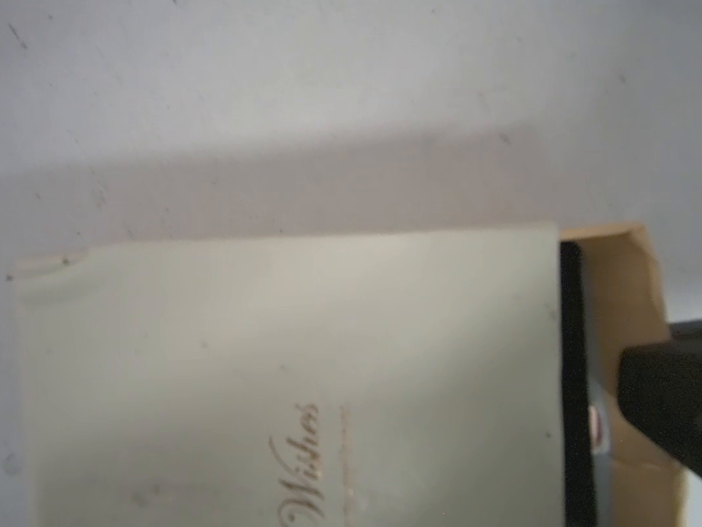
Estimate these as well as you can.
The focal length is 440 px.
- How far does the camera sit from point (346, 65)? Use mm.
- ~114 mm
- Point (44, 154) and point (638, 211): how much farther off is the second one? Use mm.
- ~47 mm
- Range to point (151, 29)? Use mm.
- ~100 mm
